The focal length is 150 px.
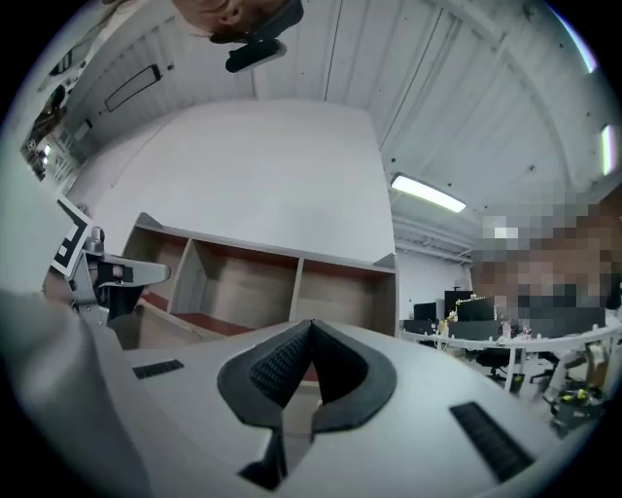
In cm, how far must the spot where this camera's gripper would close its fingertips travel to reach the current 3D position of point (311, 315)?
34.7

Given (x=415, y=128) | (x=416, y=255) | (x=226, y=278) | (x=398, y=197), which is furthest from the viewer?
(x=416, y=255)

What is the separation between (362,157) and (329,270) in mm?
742

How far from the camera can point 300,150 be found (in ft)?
2.315

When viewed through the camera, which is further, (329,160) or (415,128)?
(415,128)

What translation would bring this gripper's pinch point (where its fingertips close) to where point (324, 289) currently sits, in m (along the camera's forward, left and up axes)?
(0.338, -0.044, -0.078)

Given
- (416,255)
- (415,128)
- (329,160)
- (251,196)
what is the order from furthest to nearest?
1. (416,255)
2. (415,128)
3. (329,160)
4. (251,196)

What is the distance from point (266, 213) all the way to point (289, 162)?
1.021 ft

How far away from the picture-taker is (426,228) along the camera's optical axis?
2.662m

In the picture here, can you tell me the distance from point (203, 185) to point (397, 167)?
2177mm

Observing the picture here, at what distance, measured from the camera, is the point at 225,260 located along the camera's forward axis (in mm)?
437

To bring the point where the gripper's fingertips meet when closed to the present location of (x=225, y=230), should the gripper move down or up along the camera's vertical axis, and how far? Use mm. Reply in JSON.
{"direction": "up", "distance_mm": 117}

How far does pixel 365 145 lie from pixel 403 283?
3.491 meters

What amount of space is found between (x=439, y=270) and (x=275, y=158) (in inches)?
195.39

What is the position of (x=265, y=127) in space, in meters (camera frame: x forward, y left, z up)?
(0.751, 0.292, 0.751)

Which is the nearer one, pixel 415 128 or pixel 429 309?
pixel 415 128

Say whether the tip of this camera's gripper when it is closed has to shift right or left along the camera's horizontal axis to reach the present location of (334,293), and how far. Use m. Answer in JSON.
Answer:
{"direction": "right", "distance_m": 0.077}

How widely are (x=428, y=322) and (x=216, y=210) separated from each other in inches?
146.41

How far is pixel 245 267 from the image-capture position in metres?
0.442

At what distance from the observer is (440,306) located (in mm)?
3106

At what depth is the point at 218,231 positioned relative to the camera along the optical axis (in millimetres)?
490

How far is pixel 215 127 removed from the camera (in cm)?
71.3

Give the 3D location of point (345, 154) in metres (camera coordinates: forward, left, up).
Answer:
(0.750, -0.191, 0.535)

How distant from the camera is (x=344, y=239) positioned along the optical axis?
1.817ft

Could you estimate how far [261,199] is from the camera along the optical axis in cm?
56.3

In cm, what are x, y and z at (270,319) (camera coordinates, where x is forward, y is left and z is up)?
(40.8, 12.6, -21.8)
